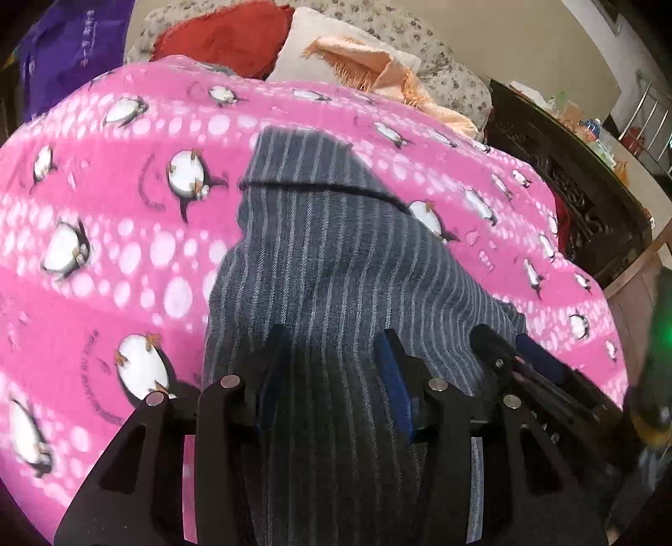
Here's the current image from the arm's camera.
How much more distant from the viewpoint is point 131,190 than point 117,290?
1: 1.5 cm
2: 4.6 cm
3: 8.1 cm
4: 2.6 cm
4

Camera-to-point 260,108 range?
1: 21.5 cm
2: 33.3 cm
1

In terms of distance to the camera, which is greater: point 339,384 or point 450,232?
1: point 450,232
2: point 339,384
1

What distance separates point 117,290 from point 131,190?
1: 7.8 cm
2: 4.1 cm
1

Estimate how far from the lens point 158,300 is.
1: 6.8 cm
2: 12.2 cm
2

